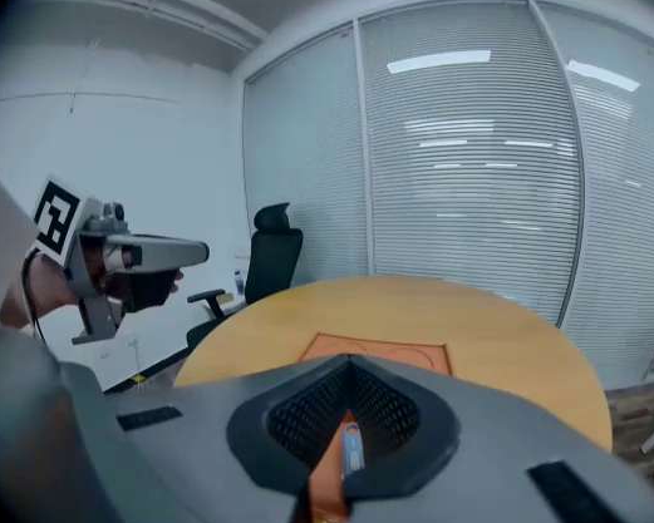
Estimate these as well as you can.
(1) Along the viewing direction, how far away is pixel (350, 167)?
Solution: Around 101 centimeters
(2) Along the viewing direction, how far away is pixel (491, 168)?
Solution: Around 61 centimeters
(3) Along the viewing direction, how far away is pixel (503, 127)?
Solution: Around 52 centimeters
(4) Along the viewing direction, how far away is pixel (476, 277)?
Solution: Around 76 centimeters
